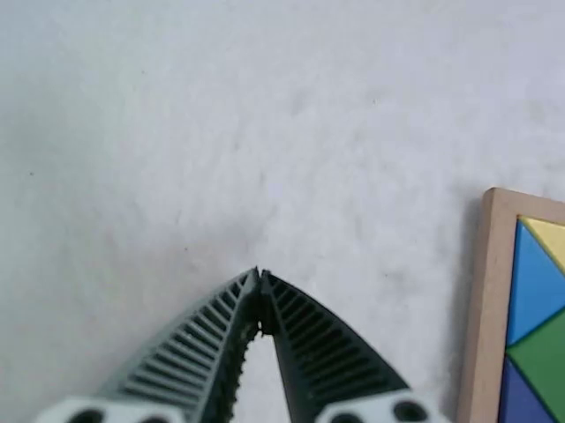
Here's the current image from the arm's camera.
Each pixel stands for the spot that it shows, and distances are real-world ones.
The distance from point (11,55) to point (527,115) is 23.1 cm.
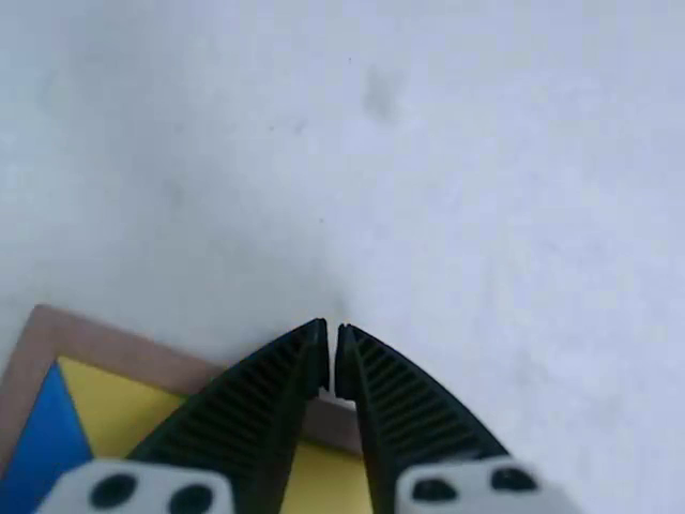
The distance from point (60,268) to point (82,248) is 0.8 cm.
